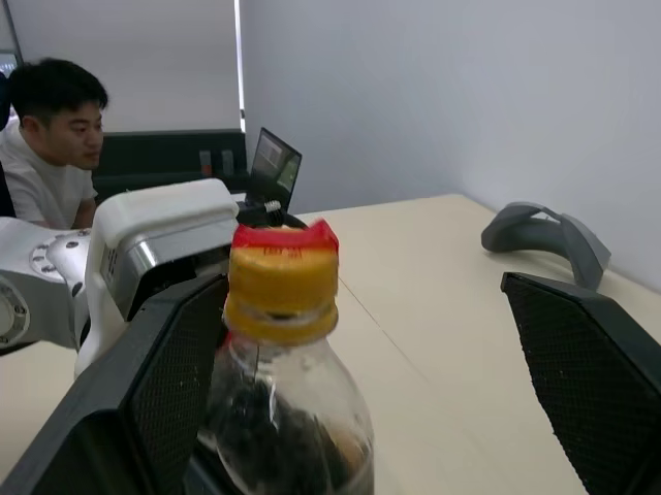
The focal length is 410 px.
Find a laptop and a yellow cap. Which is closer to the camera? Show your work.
Laptop: pixel (276, 164), depth ≈ 92.5 cm
Yellow cap: pixel (283, 268), depth ≈ 9.0 cm
Depths: 9.0 < 92.5
Answer: yellow cap
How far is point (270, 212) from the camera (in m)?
0.17
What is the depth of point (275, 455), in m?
0.11
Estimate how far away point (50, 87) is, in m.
0.85
